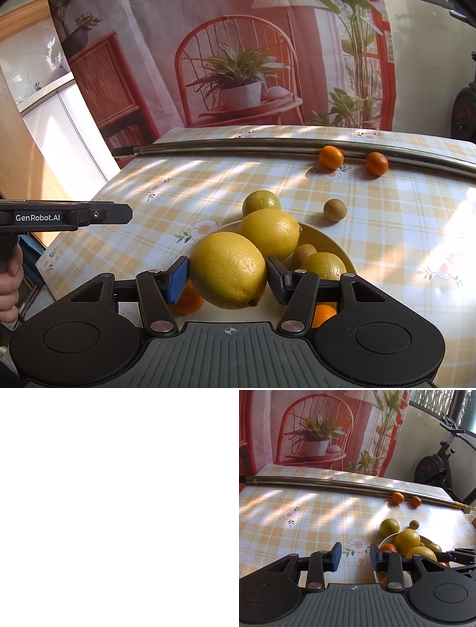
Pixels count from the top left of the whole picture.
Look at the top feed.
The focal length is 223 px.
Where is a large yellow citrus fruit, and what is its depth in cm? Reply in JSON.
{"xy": [228, 274], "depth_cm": 10.8}
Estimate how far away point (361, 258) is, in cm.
20.3
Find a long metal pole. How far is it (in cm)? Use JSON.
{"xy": [267, 144], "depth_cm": 38.7}
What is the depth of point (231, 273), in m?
0.108
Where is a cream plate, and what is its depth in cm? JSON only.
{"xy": [322, 235], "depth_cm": 20.8}
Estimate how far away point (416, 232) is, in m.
0.194
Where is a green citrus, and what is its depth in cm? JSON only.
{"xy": [261, 202], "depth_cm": 25.5}
